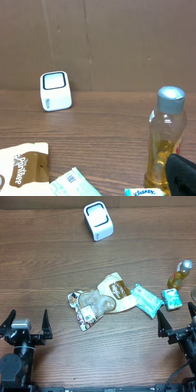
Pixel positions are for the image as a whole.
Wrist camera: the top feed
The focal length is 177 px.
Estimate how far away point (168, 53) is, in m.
0.525
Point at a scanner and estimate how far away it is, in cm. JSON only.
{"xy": [56, 90], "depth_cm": 53.3}
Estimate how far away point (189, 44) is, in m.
0.500
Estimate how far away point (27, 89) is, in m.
0.745
